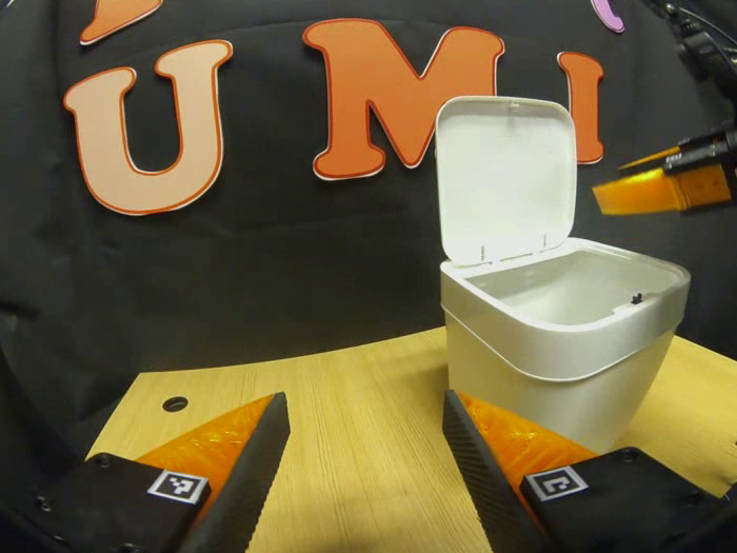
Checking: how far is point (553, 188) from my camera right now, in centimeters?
The depth is 26.2 centimeters.
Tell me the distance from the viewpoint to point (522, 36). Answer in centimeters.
34.2 centimeters or so.
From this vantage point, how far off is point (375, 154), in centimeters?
I'd say 40.0 centimeters.
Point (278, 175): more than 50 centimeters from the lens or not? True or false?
false
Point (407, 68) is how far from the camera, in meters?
Its depth is about 0.351 meters.
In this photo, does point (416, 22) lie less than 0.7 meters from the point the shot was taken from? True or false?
true
